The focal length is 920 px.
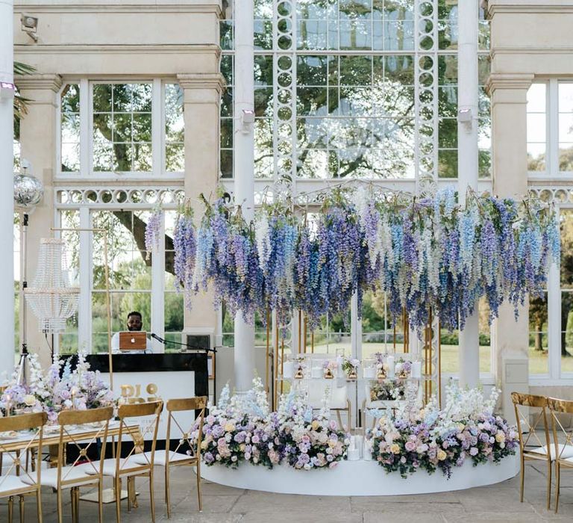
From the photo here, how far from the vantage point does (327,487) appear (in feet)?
22.9

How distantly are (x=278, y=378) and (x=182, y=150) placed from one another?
368cm

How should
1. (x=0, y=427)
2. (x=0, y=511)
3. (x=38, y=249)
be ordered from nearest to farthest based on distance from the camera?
(x=0, y=427)
(x=0, y=511)
(x=38, y=249)

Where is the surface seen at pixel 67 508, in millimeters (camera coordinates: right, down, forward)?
(-1588, 1788, 6695)

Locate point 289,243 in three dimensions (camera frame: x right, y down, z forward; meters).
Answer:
(0.03, -0.15, 7.41)

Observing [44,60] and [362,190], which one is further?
[44,60]

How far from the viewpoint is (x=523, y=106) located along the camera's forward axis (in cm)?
1091

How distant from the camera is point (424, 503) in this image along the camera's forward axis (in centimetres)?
664

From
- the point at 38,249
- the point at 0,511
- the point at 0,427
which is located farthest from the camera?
the point at 38,249

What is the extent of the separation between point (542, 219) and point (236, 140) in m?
2.77

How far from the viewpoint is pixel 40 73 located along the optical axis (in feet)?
35.9

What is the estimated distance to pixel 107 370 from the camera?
28.7 ft

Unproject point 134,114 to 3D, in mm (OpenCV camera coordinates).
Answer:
(-1837, -1774, 11172)

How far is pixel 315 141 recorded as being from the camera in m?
11.2

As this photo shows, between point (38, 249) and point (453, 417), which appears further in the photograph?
point (38, 249)

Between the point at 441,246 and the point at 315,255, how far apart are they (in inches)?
40.3

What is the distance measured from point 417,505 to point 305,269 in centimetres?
204

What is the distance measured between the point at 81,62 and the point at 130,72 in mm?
603

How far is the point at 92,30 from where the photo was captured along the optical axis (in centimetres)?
1101

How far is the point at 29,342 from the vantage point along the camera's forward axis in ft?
35.7

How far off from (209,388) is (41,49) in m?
4.50

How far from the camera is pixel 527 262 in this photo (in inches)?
298
